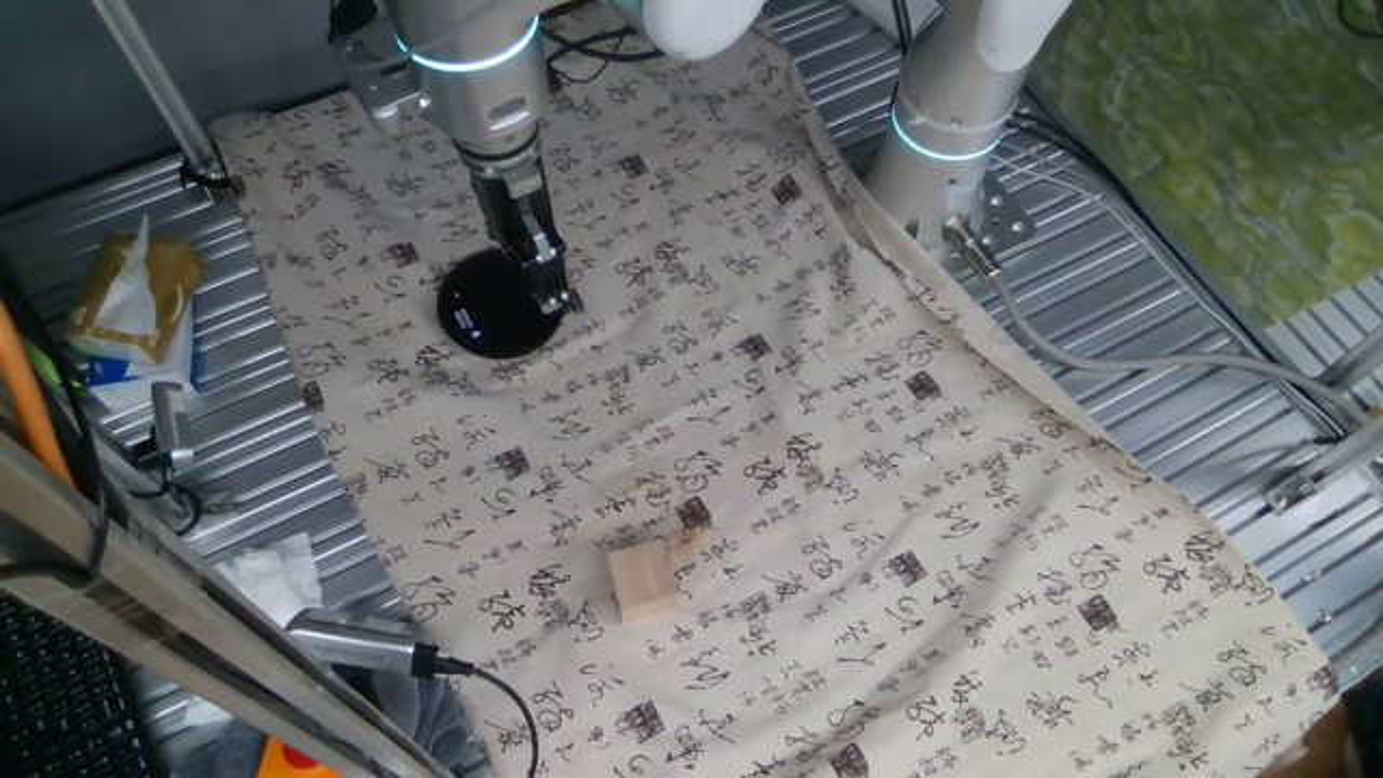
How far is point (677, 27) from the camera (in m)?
0.62
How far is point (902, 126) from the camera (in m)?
1.08
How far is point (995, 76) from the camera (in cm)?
97.4
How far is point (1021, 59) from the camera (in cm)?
96.7
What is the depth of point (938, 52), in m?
0.98
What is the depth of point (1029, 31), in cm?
92.6
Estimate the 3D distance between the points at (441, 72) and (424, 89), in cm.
2.5
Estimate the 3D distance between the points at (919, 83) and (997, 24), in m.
0.13
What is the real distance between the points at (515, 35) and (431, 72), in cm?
6.6
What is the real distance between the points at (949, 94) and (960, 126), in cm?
4.4
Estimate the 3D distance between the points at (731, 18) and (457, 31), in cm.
17.9
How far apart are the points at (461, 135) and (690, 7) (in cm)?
21.8
